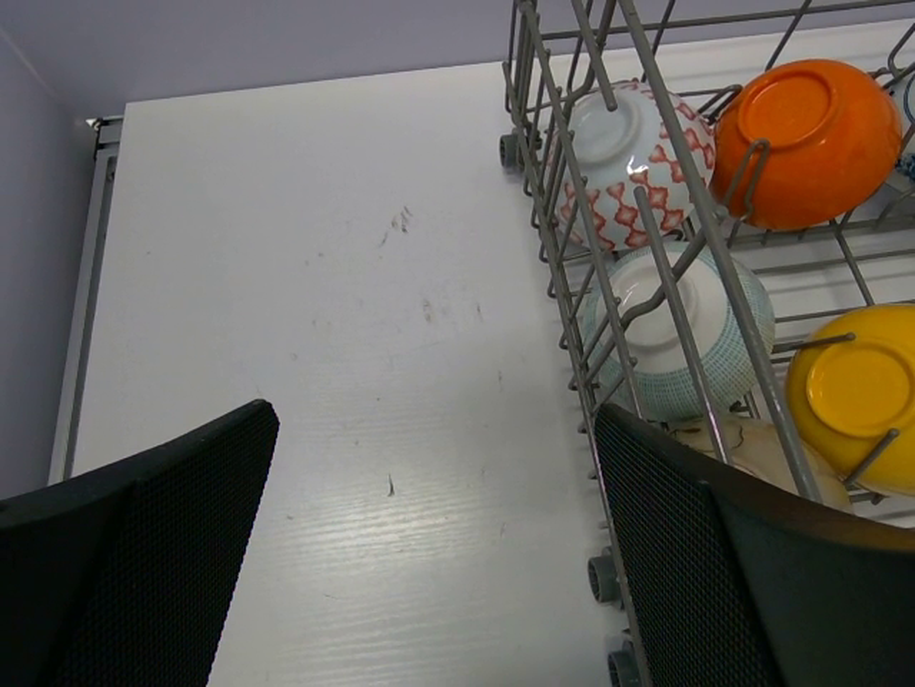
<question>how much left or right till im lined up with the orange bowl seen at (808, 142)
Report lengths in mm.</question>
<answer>217 right</answer>
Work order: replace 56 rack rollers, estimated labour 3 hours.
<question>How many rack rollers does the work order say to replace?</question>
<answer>The work order says to replace 56 rack rollers.</answer>
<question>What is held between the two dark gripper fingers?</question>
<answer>Nothing</answer>
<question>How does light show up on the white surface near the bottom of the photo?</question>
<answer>It makes a soft, pale reflection on the surface.</answer>
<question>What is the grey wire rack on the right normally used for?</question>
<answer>Holding dishes</answer>
